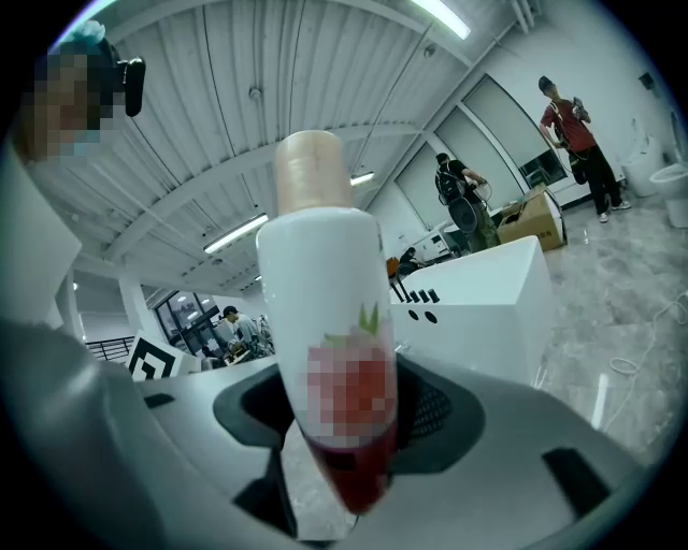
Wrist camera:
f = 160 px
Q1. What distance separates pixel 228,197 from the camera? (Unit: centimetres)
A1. 198.8 centimetres

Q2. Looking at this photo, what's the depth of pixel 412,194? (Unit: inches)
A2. 161.9 inches

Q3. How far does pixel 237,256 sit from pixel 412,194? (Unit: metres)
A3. 4.978 metres

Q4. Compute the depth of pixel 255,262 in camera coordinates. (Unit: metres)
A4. 4.746 metres

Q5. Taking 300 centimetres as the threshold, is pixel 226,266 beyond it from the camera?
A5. Yes

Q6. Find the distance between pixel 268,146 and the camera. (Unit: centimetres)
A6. 163.4 centimetres

